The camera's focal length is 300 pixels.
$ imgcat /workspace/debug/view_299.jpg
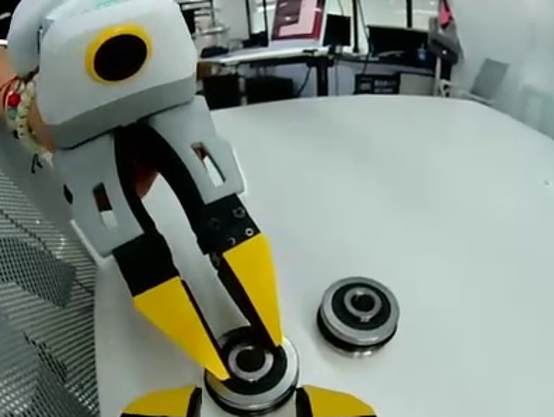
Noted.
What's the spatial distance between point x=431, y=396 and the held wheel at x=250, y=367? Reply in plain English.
Between point x=431, y=396 and the held wheel at x=250, y=367, the distance is 92 mm.
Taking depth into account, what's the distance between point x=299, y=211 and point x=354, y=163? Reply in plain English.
Measured in 3D, the distance from point x=299, y=211 to point x=354, y=163 is 121 mm.
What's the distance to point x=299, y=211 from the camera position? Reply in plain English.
Along the camera's viewing axis, point x=299, y=211 is 246 mm out.
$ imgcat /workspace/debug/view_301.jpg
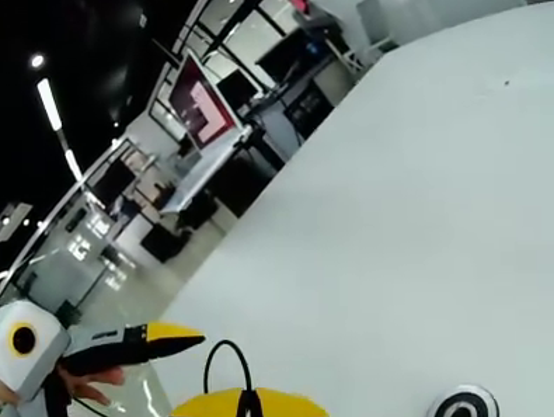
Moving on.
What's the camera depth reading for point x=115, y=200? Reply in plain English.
The camera sees point x=115, y=200 at a depth of 3428 mm.
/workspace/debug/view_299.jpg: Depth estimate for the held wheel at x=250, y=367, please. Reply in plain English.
From where the picture was taken, the held wheel at x=250, y=367 is about 111 mm away.
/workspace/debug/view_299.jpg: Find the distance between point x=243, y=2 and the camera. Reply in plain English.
Along the camera's viewing axis, point x=243, y=2 is 4426 mm out.
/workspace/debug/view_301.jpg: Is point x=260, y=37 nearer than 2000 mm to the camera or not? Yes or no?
No.
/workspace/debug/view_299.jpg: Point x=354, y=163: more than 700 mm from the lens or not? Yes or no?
No.
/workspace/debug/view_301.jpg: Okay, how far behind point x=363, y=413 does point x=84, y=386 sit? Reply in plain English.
Taking point x=363, y=413 as the reference, point x=84, y=386 is farther away by 70 mm.
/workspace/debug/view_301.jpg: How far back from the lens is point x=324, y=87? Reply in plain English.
Point x=324, y=87 is at a depth of 2244 mm.
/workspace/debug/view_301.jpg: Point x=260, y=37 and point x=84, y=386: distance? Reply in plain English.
The distance of point x=260, y=37 from point x=84, y=386 is about 4124 mm.
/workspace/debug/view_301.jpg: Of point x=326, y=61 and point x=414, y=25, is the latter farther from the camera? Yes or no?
No.
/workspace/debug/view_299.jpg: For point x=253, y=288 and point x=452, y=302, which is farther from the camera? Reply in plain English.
Between point x=253, y=288 and point x=452, y=302, the greater distance from the camera belongs to point x=452, y=302.
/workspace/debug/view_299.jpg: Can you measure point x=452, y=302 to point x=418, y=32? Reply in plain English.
The distance separating point x=452, y=302 and point x=418, y=32 is roughly 3439 mm.
